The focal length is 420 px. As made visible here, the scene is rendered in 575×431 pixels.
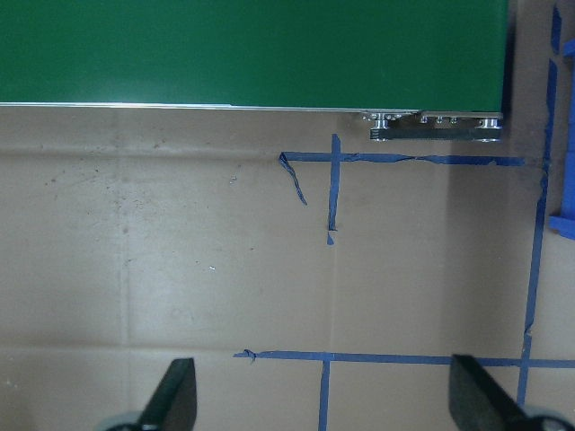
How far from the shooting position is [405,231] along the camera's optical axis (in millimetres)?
487

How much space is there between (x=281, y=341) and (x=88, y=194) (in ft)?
0.947

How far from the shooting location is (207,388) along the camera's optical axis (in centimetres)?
51.5

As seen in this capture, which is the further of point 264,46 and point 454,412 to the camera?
point 264,46

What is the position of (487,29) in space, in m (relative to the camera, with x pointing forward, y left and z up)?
(0.392, -0.186, 0.176)

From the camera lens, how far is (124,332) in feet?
1.674

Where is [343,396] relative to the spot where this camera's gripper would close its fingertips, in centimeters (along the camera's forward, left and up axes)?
(35.2, -5.5, -16.4)

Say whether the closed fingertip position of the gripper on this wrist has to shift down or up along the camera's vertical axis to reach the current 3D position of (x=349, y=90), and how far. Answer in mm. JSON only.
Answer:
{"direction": "up", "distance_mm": 178}

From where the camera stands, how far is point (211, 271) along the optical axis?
49.8cm

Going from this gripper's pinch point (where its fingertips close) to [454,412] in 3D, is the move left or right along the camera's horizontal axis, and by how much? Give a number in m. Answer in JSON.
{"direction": "right", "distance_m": 0.044}

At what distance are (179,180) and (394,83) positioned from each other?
0.259 metres

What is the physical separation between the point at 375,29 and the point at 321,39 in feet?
0.169

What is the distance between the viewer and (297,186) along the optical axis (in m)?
0.484

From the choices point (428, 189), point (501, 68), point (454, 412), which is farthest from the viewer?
point (428, 189)

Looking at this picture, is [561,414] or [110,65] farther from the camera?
[561,414]

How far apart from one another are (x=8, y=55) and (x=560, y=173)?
598 millimetres

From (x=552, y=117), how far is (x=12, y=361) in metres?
0.707

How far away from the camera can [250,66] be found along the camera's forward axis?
40.1 cm

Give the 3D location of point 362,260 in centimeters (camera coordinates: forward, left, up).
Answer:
(49.2, -8.6, -5.3)

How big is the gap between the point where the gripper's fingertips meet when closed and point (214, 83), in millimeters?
317

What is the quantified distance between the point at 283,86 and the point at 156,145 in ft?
0.570

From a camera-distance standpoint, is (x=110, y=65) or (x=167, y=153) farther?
(x=167, y=153)

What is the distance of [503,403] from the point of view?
0.112 metres

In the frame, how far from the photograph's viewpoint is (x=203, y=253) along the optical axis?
496 mm

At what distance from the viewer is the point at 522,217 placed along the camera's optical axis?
481 millimetres

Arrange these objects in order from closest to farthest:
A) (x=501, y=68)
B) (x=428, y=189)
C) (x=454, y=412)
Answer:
(x=454, y=412) → (x=501, y=68) → (x=428, y=189)

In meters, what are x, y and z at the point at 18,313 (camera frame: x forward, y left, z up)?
(0.511, 0.333, -0.121)
